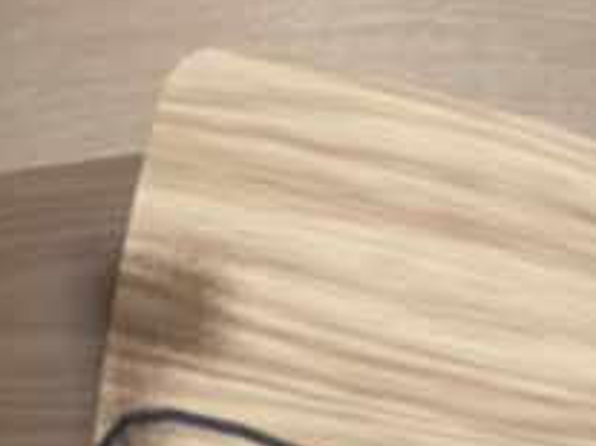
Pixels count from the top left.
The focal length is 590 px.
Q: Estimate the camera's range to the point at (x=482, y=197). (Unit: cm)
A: 15.5 centimetres
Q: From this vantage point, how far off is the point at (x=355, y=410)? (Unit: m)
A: 0.153 metres
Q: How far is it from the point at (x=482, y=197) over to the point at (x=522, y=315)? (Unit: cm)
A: 3.4 centimetres
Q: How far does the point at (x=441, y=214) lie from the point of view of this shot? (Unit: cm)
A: 15.5 centimetres
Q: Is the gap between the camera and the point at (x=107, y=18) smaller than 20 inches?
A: no
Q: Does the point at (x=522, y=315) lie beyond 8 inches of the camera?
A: no
